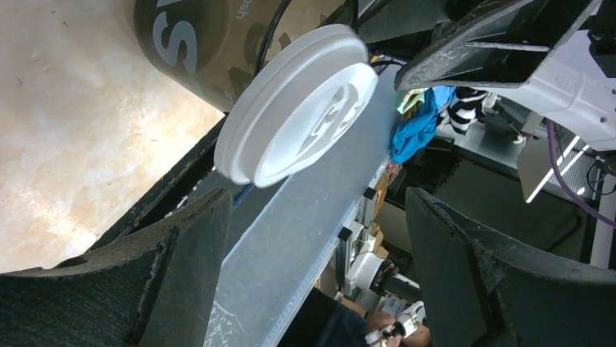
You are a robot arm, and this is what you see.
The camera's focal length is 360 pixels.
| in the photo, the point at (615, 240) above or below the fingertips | below |
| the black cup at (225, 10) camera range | 14.4 centimetres |
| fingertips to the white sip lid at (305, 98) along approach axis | 1.1 centimetres |
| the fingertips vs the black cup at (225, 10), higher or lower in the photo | lower |
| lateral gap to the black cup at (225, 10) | 3.7 centimetres left |
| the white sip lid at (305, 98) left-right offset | 0.4 centimetres left |
